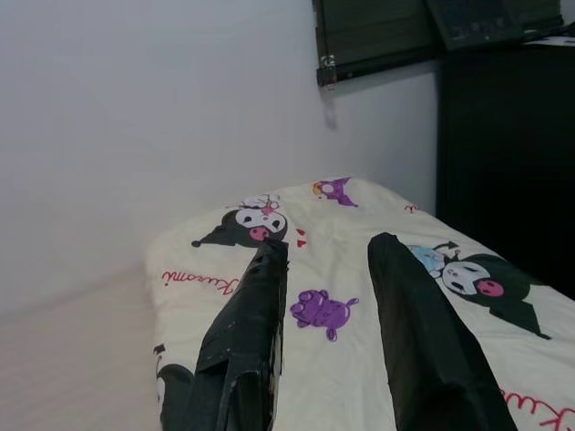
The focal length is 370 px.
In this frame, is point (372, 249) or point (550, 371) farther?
point (550, 371)

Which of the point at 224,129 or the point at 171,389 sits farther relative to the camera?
the point at 224,129

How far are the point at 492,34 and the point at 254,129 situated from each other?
28.05 inches

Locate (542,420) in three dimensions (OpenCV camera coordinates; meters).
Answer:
(0.292, 0.235, 0.424)

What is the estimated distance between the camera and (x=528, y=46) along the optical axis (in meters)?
0.822

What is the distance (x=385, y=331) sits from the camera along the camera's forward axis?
8.6 centimetres

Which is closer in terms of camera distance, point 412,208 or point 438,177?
point 412,208

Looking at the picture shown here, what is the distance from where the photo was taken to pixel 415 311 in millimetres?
73

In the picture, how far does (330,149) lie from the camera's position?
994 millimetres

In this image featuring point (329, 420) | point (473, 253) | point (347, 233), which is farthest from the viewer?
point (347, 233)

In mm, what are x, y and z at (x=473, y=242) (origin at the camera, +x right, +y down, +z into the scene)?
(363, 54, 724)

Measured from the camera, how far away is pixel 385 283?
0.289 feet

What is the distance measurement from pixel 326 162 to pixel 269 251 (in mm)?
920

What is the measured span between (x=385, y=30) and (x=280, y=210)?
0.531 metres

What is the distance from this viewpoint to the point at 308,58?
2.912ft

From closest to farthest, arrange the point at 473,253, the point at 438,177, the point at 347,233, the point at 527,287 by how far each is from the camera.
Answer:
the point at 527,287 < the point at 473,253 < the point at 347,233 < the point at 438,177

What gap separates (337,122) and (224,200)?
0.357m

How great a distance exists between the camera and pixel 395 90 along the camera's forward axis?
40.28 inches

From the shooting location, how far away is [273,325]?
7.3cm

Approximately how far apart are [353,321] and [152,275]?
1.265 feet

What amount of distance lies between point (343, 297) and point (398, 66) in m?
0.670

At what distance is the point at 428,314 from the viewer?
71 mm

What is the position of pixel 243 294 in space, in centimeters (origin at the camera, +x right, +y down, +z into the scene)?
(-0.9, 1.7, 7.9)
